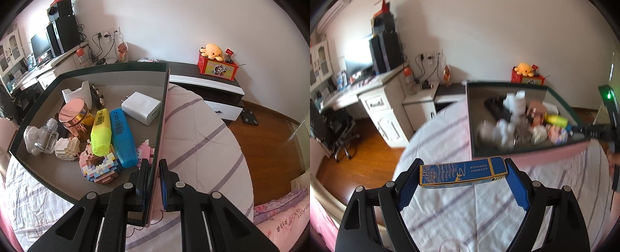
Question: Please tell me the depth of the white desk at <375, 93> as seen from the camera. A rough figure will do. Tell me briefly.
Answer: Roughly 0.68 m.

Question: Which one is more distant from the lens: the spot at pixel <562, 123> or the pink storage box at <532, 158>? Tell me briefly.
Answer: The spot at pixel <562, 123> is deeper.

Question: Need to know the nearer one: the spot at pixel <390, 127> or the spot at pixel <548, 73>. Tell me briefly.
Answer: Looks like the spot at pixel <390, 127>.

Question: Not the pixel distance, the real one: how far is the white desk at <375, 93> from the pink storage box at <532, 158>? A rough figure will do. Tell me briefly.
Answer: I'd say 0.96 m.

